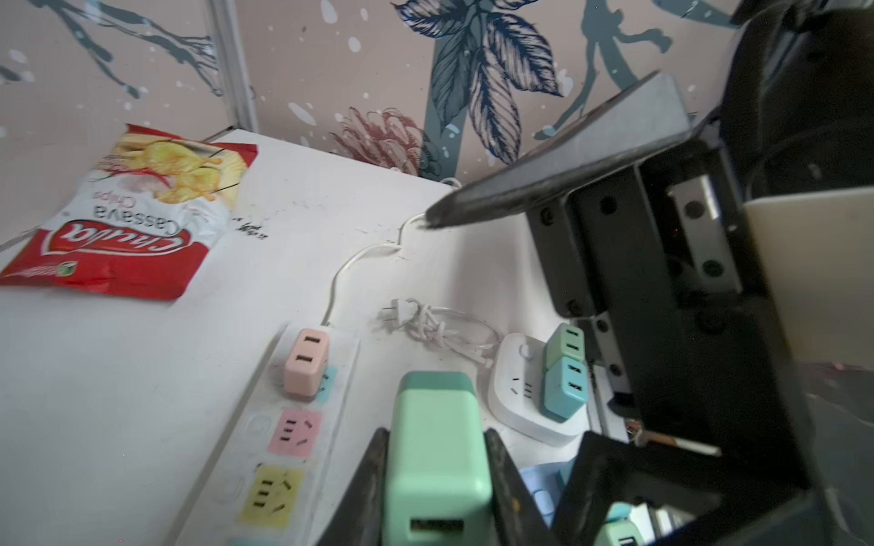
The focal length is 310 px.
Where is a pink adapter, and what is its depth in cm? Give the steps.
Pixel: (307, 359)
Edges: (288, 357), (325, 369)
Size in pixels = sqrt((325 - 288)^2 + (369 - 357)^2) = 39 px
Actual size: about 3.0 cm
Depth = focal length * actual size / size in pixels = 310 * 3.0 / 39 = 23.8 cm
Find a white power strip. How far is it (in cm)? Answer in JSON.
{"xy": [517, 370], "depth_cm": 33.5}
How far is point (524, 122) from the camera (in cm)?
61.3
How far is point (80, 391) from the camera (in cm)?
27.5
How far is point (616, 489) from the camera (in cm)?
12.1
